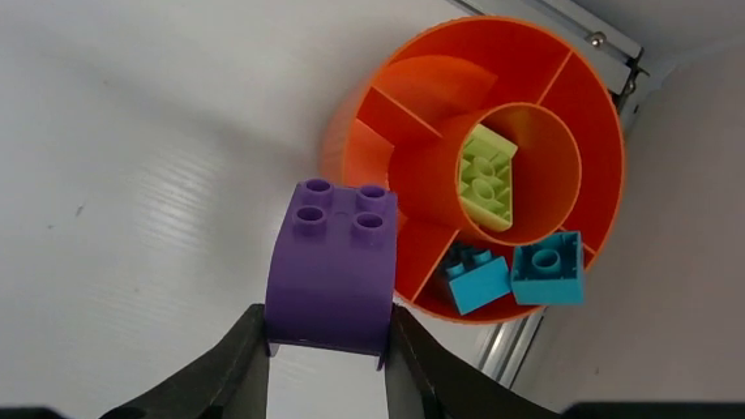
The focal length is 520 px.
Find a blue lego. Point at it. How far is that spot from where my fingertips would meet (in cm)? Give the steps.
Where the fingertips would meet: at (327, 316), depth ≈ 14.9 cm
Blue lego: at (546, 277), depth ≈ 24.7 cm
Forward = object depth − fingertip depth = 24.7 − 14.9 = 9.8 cm
Right of the fingertips ≈ 10.4 cm
Down from the fingertips ≈ -0.4 cm
Straight-line distance = √(forward² + right² + down²) = √(9.8² + 10.4² + (-0.4)²) = 14.3 cm
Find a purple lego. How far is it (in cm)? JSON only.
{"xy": [334, 255], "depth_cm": 13.2}
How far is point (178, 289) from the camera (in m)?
0.314
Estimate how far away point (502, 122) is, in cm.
25.1
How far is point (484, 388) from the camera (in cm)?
8.5
